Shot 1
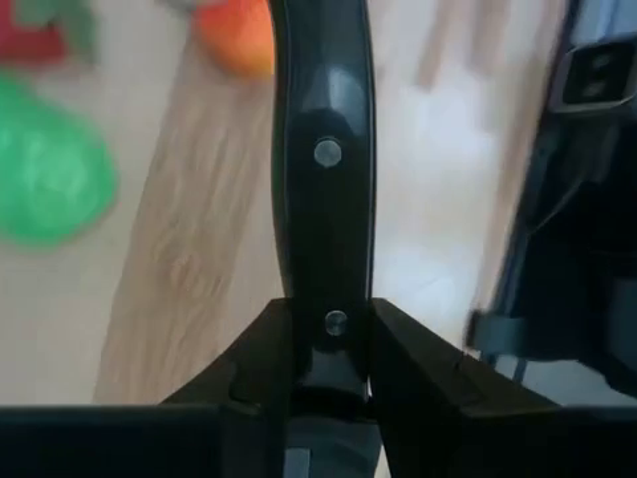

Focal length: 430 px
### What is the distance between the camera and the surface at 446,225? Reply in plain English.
Roughly 10.5 inches from the viewpoint.

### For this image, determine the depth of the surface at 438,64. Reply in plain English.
About 9.7 inches from the camera.

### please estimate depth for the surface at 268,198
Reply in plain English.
It's about 7.8 inches away.

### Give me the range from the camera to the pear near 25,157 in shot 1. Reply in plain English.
5.1 inches, roughly.

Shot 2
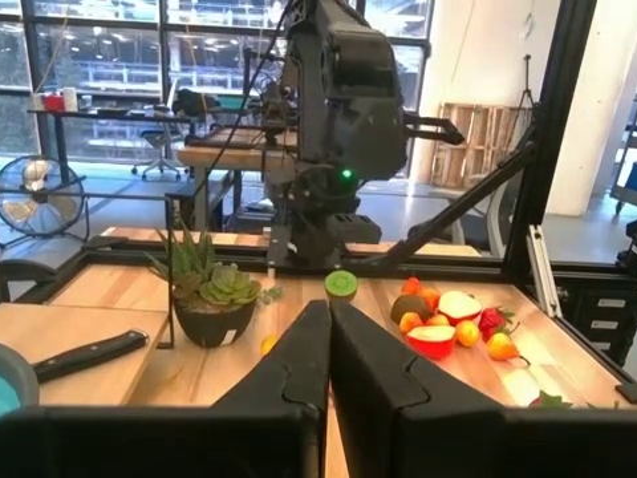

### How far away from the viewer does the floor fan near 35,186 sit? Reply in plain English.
Around 109.9 inches.

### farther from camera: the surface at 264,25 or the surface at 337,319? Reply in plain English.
My answer is the surface at 264,25.

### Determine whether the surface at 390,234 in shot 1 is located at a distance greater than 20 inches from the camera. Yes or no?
No

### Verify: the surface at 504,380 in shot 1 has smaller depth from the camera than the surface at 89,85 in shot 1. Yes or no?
Yes

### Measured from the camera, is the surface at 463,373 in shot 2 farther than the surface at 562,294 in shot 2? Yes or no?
No

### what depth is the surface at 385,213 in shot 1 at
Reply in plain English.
Depth: 9.4 inches.

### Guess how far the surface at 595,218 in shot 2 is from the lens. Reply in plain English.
Approximately 158.7 inches.

